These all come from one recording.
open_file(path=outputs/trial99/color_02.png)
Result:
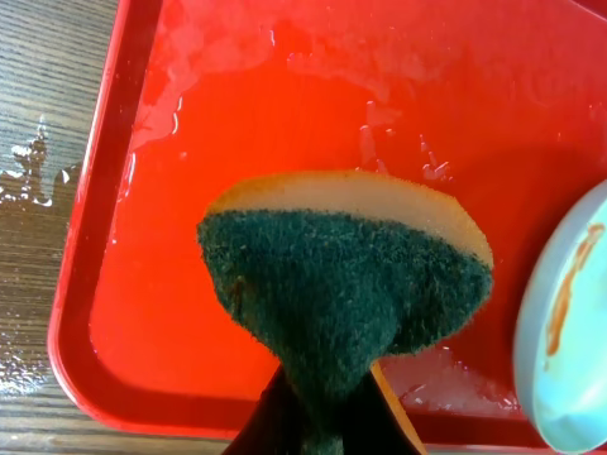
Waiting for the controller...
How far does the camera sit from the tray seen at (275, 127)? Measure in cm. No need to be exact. 21 centimeters
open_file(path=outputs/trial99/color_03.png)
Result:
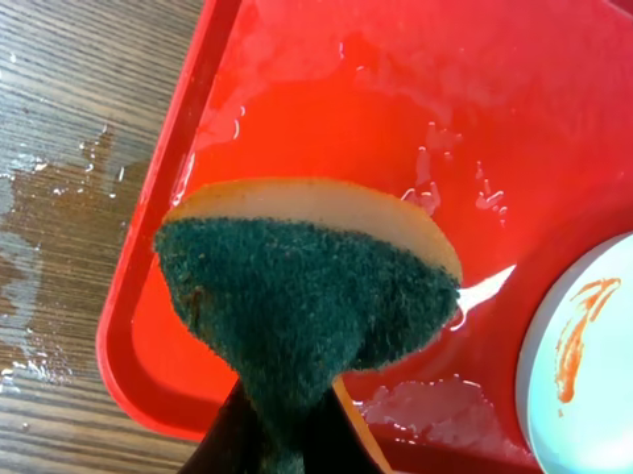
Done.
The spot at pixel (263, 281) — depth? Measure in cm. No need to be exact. 7 centimeters
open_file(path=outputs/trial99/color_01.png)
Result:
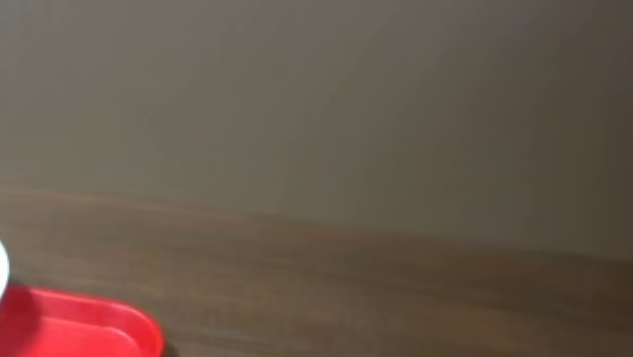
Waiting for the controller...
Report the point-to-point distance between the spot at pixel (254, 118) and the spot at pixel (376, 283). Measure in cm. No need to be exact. 19 centimeters
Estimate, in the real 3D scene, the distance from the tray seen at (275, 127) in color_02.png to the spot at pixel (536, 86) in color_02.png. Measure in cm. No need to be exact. 17 centimeters
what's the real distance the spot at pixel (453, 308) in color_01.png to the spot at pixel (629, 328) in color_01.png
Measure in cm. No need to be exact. 14 centimeters
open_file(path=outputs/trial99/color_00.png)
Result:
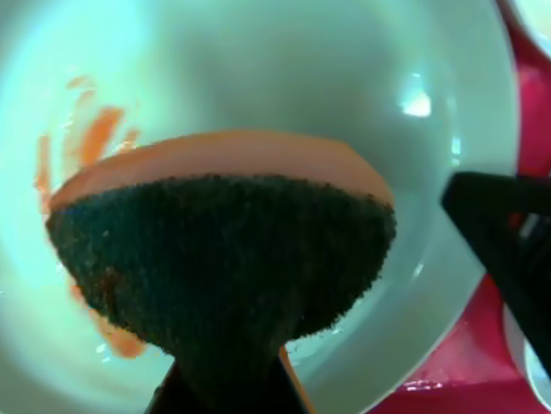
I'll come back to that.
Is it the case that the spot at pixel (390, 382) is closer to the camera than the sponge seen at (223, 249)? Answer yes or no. no
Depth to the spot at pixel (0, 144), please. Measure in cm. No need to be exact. 12 centimeters
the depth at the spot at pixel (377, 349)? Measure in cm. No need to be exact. 20 centimeters
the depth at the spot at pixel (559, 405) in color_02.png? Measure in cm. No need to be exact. 28 centimeters
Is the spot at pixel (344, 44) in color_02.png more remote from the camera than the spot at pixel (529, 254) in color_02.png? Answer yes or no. no
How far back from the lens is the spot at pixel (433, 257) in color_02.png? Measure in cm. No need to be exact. 8 centimeters
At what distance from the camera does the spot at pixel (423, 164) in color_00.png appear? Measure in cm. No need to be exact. 18 centimeters
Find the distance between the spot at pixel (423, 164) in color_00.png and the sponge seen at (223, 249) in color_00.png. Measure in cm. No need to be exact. 13 centimeters
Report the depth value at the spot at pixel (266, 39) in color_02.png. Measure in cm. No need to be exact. 20 centimeters
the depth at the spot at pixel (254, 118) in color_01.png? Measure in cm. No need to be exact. 59 centimeters
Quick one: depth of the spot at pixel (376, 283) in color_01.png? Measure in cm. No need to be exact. 53 centimeters
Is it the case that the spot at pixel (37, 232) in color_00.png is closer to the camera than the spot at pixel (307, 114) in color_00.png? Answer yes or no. yes
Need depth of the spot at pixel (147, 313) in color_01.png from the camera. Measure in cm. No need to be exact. 43 centimeters
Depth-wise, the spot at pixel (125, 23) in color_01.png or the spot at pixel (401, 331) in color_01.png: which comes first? the spot at pixel (401, 331) in color_01.png
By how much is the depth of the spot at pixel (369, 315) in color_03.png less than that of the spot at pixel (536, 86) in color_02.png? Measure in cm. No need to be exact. 16 centimeters
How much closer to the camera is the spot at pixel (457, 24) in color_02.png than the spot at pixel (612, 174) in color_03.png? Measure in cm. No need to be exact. 4 centimeters
